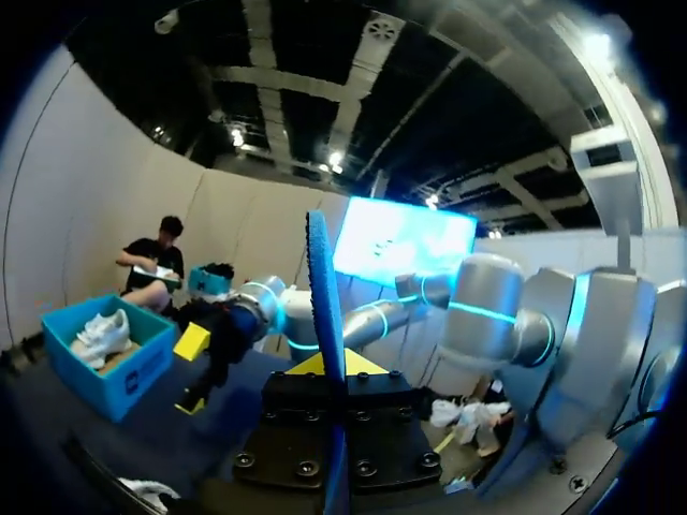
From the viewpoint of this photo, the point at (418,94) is 3.5 m away.
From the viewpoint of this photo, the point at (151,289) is 1.1 m away.
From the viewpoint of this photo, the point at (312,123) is 5.2 m away.
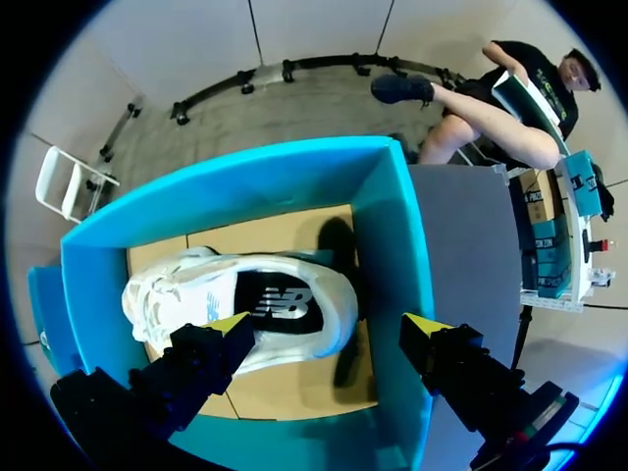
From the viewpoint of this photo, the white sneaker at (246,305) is 0.2 m away.
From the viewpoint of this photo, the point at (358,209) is 0.2 m away.
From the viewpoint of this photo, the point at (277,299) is 0.2 m away.
